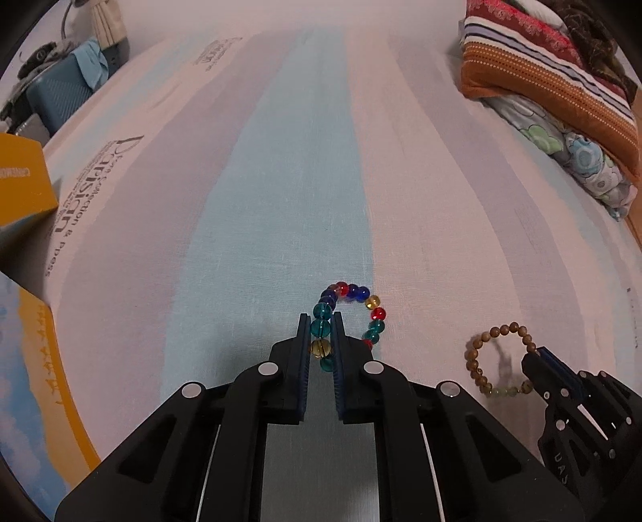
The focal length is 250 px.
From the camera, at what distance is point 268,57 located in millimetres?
454

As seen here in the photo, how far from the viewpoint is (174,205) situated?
0.205 meters

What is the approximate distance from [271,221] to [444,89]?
0.611m

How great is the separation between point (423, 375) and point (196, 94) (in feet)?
1.798

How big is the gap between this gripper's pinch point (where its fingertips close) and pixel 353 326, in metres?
0.038

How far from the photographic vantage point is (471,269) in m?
0.192

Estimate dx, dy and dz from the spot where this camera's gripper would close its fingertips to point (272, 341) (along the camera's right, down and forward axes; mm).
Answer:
(-30, 15, 21)

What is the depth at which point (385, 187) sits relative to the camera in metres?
0.236

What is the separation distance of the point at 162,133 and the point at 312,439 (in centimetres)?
41.0

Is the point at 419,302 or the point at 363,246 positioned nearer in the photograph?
the point at 419,302

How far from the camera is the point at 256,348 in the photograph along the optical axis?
14.9 cm

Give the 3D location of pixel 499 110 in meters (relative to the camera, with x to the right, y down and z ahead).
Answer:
(0.510, -0.434, 0.452)

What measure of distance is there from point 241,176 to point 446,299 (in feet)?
0.720

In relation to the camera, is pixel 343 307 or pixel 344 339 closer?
pixel 344 339

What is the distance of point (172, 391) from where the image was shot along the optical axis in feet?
0.418

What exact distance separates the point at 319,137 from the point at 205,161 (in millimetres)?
138

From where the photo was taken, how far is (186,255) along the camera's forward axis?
0.179 metres

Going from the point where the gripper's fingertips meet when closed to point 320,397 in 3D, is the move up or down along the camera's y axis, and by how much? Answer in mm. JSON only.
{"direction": "down", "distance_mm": 47}

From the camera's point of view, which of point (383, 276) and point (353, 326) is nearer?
point (353, 326)

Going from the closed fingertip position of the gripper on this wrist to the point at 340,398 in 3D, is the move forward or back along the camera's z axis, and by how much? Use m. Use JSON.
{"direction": "back", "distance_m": 0.063}

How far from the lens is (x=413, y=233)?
20.6cm

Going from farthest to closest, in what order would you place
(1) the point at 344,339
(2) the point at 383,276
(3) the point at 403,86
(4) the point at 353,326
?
(3) the point at 403,86, (2) the point at 383,276, (4) the point at 353,326, (1) the point at 344,339

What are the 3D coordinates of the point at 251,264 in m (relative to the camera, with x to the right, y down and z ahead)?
(-0.051, 0.000, 0.180)

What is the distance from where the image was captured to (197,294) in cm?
16.3

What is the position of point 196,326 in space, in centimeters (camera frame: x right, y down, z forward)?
(-8.5, 4.3, 15.2)

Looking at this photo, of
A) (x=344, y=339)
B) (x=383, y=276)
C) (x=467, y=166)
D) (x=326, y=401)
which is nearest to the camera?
(x=344, y=339)

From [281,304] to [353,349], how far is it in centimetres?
8.6
